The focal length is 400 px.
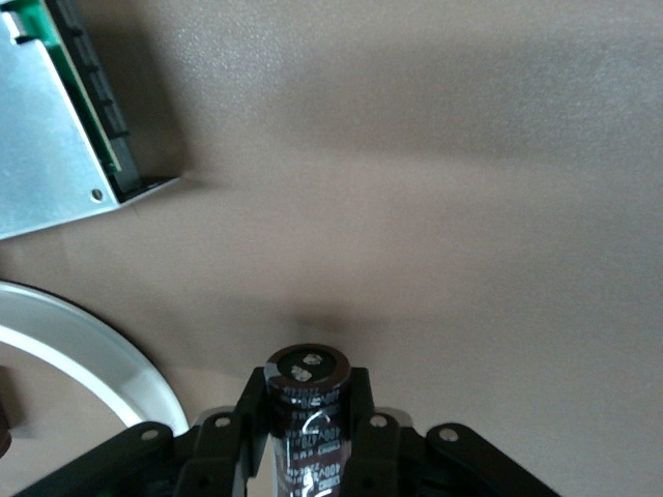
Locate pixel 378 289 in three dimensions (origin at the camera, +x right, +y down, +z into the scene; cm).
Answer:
(1.7, 1.4, 15.7)

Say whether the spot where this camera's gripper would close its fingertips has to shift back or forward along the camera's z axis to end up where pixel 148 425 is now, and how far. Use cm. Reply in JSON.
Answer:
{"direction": "back", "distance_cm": 5.0}

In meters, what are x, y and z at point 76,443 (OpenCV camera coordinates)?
(-0.135, 0.100, 0.208)

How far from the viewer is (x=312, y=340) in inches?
6.64

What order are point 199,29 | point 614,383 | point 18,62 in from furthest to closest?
point 614,383 > point 199,29 > point 18,62

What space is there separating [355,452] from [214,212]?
96 millimetres

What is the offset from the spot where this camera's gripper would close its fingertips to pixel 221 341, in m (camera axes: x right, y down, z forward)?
(-0.039, -0.024, 0.009)

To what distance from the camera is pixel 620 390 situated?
16.5 centimetres

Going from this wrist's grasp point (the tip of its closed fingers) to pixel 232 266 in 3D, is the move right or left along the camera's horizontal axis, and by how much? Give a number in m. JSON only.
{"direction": "left", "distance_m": 0.030}

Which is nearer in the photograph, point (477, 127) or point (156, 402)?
point (477, 127)

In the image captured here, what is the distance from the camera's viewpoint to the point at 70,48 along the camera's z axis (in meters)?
0.103

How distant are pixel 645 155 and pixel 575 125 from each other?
0.026 m

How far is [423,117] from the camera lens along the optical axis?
0.131 metres

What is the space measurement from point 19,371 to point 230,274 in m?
0.124

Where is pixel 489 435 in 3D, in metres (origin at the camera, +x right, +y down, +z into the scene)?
(0.070, 0.083, 0.180)

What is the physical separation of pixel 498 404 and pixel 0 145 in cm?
19.8

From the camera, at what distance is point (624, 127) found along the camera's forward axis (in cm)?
12.6

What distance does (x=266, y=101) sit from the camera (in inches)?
5.23

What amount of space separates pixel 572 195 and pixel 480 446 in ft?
0.291

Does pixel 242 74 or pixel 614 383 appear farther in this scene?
pixel 614 383

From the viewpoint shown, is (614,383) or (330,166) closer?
(330,166)

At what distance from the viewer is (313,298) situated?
6.33 inches

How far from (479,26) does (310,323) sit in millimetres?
120

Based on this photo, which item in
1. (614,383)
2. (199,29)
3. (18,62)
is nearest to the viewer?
(18,62)

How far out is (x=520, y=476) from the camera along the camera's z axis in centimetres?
9.3

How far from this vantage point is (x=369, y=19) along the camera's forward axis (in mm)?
121

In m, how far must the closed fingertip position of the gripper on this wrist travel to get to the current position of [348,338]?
0.031
